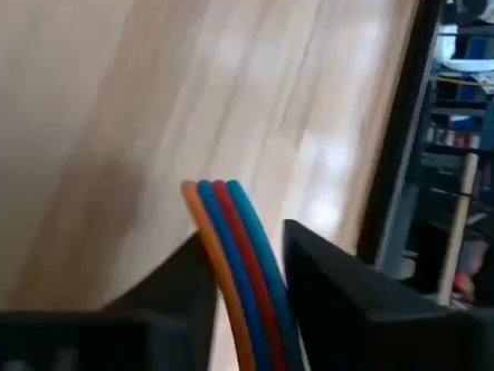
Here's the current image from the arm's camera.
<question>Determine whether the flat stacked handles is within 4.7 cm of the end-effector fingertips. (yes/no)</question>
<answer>yes</answer>
